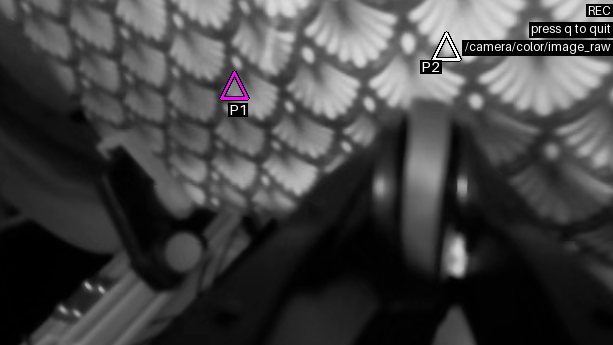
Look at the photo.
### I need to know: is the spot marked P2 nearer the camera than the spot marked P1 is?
Yes.

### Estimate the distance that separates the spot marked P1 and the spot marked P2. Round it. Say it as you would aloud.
Ten centimetres.

